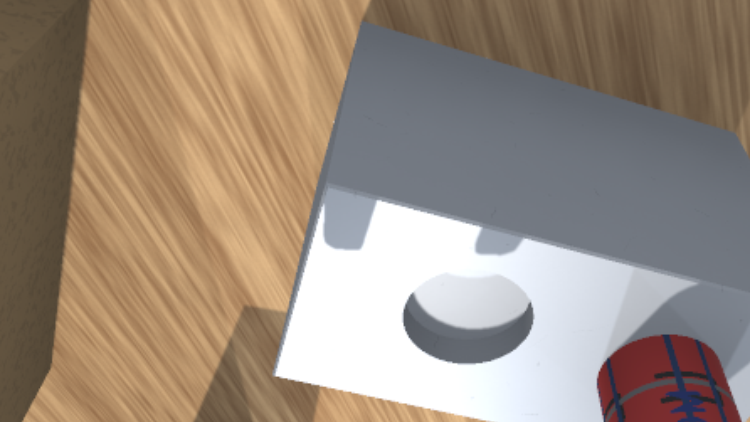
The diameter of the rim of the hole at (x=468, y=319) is 2.4 cm.
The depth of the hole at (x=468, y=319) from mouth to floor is 0.6 cm.
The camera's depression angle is 53 degrees.
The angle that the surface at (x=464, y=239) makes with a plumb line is 90 degrees.
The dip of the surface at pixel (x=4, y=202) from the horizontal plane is 90 degrees.
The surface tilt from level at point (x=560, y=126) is 90 degrees.
